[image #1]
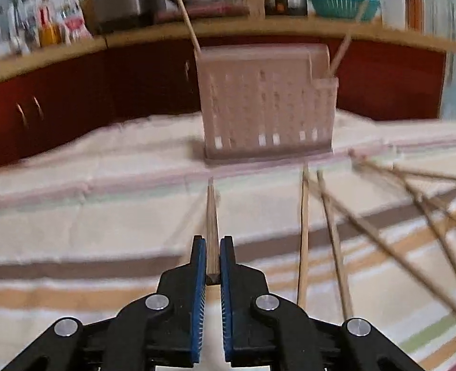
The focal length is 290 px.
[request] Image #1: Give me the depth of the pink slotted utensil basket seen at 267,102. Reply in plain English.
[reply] Approximately 34.5cm.
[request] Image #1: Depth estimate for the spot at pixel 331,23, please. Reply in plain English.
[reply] Approximately 63.6cm.
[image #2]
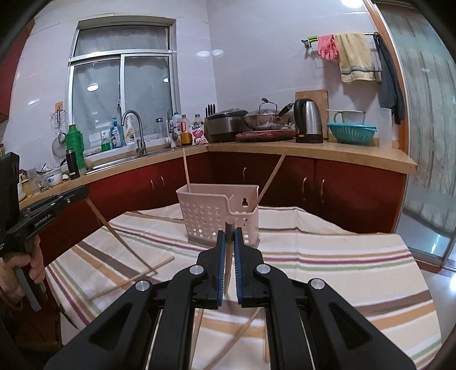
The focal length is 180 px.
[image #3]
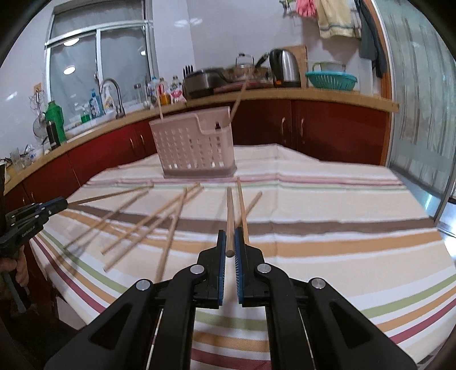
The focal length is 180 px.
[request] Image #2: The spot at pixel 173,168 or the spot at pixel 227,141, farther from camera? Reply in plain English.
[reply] The spot at pixel 227,141 is farther.
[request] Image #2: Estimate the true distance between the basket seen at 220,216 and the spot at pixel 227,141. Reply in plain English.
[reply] It's about 92.8cm.
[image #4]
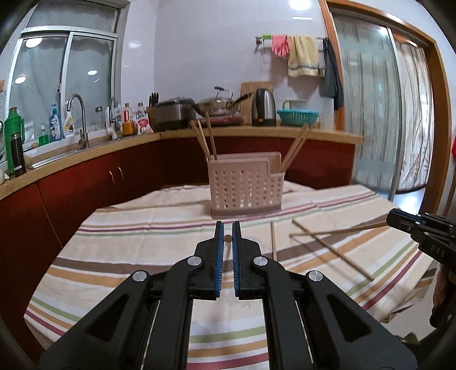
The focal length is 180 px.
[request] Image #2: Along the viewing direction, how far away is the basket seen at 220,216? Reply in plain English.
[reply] Depth: 37.0cm.
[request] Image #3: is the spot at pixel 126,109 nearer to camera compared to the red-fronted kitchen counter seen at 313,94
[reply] No
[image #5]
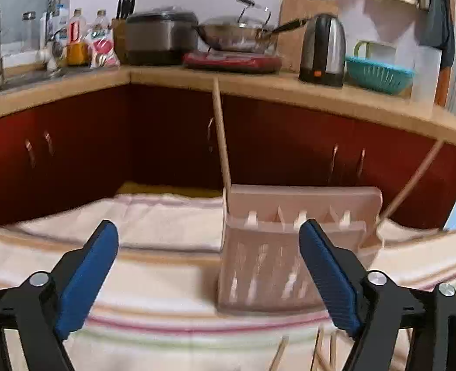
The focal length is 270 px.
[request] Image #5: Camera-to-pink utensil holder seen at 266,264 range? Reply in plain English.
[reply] Somewhere near 25.2cm.
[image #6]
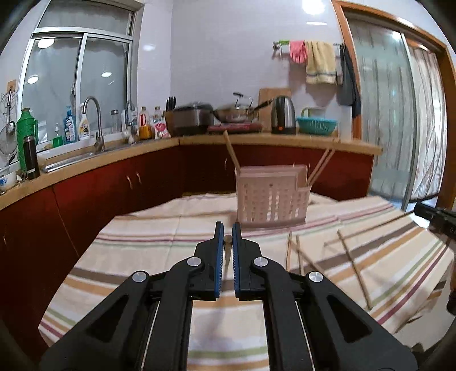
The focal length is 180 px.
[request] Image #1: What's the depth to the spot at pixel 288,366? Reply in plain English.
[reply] It's about 5.3cm away.
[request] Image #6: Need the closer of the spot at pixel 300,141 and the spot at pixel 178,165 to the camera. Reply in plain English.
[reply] The spot at pixel 300,141 is the nearer one.
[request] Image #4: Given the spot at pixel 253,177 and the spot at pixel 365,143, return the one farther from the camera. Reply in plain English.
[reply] The spot at pixel 365,143 is more distant.
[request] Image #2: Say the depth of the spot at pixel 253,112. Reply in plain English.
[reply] Looks like 100.4cm.
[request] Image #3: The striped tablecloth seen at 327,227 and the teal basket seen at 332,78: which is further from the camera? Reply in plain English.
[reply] Farther: the teal basket
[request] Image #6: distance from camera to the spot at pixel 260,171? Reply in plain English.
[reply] 42.9cm from the camera.
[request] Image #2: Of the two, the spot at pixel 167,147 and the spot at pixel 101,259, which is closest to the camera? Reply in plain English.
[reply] The spot at pixel 101,259 is closest.
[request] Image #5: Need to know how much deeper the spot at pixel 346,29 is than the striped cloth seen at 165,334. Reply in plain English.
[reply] By about 66.8cm.
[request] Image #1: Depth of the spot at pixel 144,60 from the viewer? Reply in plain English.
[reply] Close to 88.1cm.
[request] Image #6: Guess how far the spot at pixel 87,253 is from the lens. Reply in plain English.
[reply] It's 30.8cm away.
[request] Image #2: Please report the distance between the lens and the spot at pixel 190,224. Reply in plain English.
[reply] It's 42.3cm away.
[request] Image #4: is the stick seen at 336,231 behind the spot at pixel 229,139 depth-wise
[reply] No
